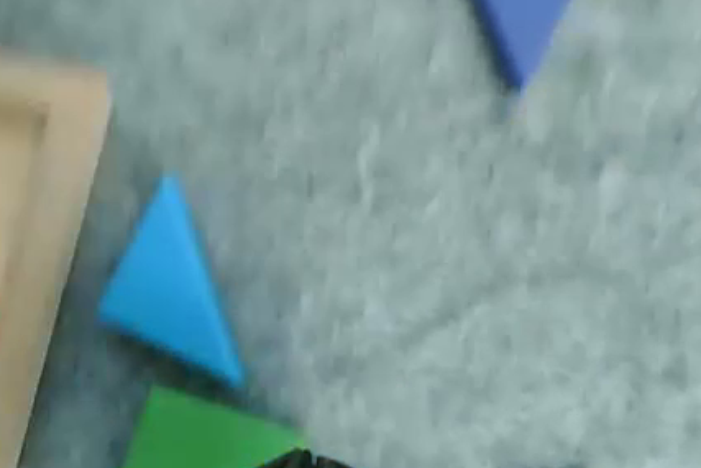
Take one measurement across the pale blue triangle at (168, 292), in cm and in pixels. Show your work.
Physical size ~ 2.4 cm
Edge pixels: (99, 316), (209, 278)
Size in pixels = sqrt((209 - 99)**2 + (316 - 278)**2) = 116 px
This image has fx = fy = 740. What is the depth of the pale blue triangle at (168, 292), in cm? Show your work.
Depth = focal length * physical size / size in pixels = 740 * 2.4 / 116 = 15.3 cm
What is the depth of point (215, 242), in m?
0.17
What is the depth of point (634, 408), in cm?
16.5
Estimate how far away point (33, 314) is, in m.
0.16
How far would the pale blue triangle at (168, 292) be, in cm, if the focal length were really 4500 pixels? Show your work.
Depth = focal length * physical size / size in pixels = 4500 * 2.4 / 116 = 93.1 cm
